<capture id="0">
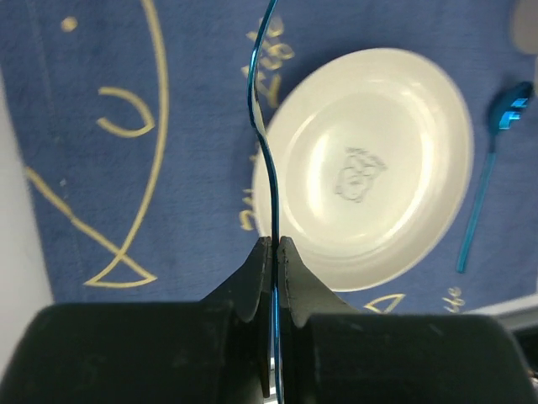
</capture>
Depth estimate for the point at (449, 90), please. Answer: 0.260 m
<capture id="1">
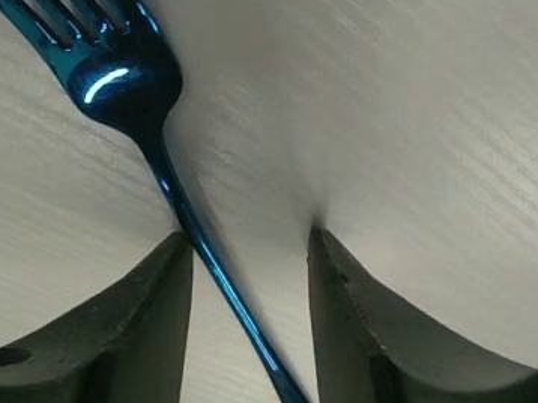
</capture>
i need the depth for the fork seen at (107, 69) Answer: 0.110 m
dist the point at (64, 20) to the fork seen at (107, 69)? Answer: 0.012 m
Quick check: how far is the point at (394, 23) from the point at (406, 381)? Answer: 0.071 m
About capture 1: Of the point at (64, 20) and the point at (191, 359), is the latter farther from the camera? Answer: Yes
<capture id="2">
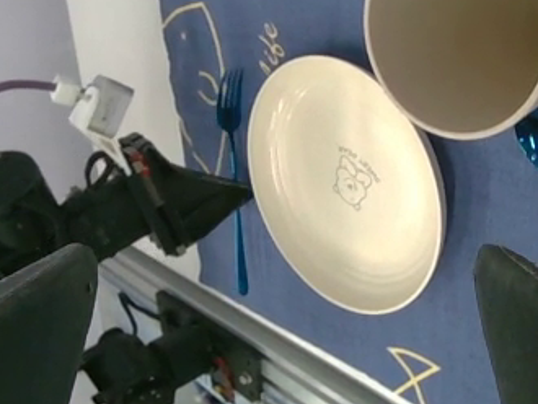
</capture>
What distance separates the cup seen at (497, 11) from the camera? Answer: 0.305 m
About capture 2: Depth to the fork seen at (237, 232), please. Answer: 0.625 m
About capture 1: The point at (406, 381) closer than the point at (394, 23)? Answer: Yes
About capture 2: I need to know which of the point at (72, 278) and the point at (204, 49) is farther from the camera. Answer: The point at (204, 49)
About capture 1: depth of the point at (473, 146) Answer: 0.131 m
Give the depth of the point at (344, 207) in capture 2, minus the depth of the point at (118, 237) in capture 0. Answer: 0.267 m
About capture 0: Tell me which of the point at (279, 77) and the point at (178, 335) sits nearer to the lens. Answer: The point at (178, 335)
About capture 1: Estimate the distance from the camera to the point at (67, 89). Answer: 0.113 m
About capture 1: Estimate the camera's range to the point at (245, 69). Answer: 0.116 m
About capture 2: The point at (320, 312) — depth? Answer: 0.578 m
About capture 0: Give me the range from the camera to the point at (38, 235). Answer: 0.220 m
